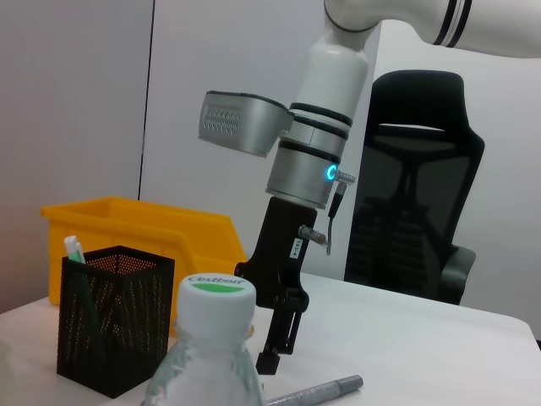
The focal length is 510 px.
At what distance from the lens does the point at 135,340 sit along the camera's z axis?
1.488ft

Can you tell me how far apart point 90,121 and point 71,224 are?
0.880 ft

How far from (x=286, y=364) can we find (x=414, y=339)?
0.196 metres

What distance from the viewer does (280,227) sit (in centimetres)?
47.0

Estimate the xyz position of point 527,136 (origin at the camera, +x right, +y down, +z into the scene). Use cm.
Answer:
(109.5, -28.7, 217.3)

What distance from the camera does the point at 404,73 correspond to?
175.6 cm

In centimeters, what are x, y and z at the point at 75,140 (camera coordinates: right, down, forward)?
(-28.4, -9.6, 77.7)

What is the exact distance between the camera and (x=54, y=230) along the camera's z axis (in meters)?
0.602

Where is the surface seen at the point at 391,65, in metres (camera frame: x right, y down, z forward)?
(0.536, -0.590, 2.189)

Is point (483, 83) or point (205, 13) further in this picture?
point (483, 83)

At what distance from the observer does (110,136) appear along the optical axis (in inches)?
34.21

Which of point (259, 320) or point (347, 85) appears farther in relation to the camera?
point (259, 320)

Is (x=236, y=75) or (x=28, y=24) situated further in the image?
(x=236, y=75)

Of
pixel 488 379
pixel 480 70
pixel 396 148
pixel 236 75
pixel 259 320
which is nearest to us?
pixel 488 379

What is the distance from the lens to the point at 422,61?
2160 millimetres

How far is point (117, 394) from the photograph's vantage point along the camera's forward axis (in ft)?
1.454

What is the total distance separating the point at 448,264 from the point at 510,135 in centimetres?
105.6

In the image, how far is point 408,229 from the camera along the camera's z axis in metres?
1.745

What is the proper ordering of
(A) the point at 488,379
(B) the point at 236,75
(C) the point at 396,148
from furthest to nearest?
(C) the point at 396,148, (B) the point at 236,75, (A) the point at 488,379

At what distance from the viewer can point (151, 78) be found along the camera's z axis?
95.9 centimetres

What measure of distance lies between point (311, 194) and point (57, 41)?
0.462 meters

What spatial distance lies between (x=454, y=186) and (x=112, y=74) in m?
1.224

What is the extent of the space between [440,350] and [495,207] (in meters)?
1.807
